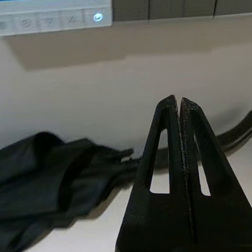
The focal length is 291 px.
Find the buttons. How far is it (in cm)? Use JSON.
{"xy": [47, 21], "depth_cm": 20.6}
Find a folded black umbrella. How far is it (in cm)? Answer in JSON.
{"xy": [47, 174], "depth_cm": 24.5}
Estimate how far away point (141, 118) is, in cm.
33.3
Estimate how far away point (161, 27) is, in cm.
25.8
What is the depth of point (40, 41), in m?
0.23
